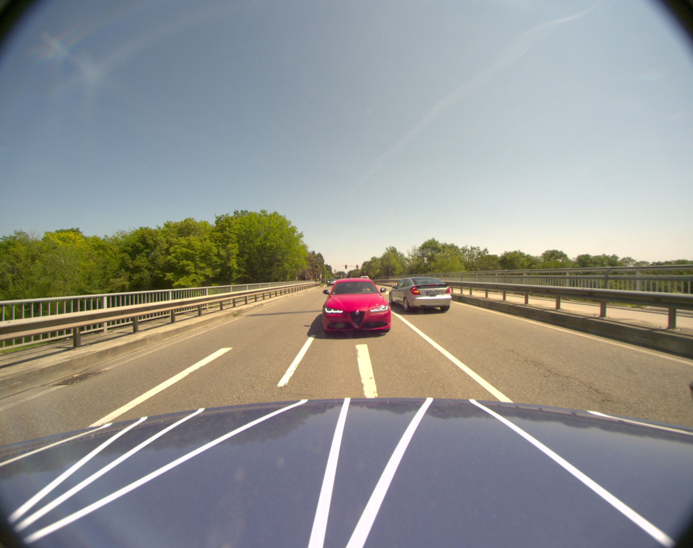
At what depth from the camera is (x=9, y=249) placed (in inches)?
1700

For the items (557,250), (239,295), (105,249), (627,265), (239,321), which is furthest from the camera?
(627,265)

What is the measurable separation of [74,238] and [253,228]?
47598 millimetres

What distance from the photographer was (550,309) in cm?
832

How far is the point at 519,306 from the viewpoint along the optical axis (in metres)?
9.25

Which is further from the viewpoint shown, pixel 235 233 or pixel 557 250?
pixel 557 250

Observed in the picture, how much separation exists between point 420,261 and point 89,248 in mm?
65383

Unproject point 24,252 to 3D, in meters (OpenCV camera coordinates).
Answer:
(-50.45, -3.77, 38.03)

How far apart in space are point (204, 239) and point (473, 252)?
51866 mm

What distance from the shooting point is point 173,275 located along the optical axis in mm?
35485

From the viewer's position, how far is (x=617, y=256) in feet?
230

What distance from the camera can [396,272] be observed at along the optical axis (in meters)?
51.9

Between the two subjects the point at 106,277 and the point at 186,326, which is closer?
the point at 186,326

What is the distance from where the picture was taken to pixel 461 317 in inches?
337

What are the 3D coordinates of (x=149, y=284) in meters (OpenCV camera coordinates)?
(-26.19, 0.97, 32.14)

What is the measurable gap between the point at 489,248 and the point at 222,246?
173 ft

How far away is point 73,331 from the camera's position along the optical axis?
4647 millimetres

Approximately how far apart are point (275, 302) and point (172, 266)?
25.6 meters

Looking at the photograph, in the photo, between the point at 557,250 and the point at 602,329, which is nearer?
the point at 602,329

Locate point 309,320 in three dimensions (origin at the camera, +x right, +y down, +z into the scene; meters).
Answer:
(-1.48, 1.67, 9.40)

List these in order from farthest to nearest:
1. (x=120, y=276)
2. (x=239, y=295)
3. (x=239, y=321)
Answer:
(x=120, y=276)
(x=239, y=295)
(x=239, y=321)

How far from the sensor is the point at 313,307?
1309cm

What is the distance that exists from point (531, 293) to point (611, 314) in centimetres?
206
